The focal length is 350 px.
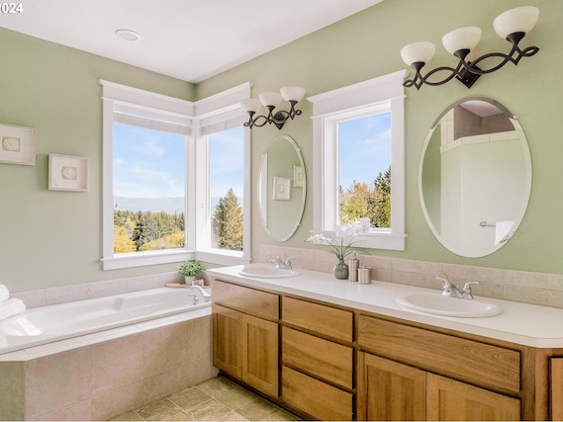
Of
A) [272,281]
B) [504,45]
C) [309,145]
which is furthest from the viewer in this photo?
[309,145]

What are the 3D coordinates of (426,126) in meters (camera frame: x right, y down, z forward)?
(0.92, -0.54, 2.18)

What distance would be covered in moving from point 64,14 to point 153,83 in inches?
43.6

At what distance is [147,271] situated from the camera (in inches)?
144

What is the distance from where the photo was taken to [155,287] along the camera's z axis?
3683 millimetres

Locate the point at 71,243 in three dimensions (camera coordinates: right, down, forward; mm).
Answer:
(-1866, 291, 3191)

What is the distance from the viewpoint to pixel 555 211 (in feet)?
5.63

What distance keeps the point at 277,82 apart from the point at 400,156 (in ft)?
4.62

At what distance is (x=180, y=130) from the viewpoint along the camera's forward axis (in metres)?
3.94

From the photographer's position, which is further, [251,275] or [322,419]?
[251,275]

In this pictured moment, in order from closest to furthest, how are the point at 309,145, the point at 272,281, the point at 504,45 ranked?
the point at 504,45
the point at 272,281
the point at 309,145

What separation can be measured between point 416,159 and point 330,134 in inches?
30.9

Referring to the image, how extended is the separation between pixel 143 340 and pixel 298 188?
5.37 ft

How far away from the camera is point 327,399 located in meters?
2.00

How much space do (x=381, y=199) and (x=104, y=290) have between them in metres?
2.66

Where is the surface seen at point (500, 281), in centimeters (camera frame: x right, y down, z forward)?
(119, 38, 186)

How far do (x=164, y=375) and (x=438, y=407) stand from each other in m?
1.90

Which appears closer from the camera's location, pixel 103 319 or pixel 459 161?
pixel 459 161

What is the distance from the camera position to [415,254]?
87.3 inches

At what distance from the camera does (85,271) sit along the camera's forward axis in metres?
3.27

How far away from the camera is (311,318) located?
208 cm

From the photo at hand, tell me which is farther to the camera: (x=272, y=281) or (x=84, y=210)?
(x=84, y=210)

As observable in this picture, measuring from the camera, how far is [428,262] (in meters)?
2.14
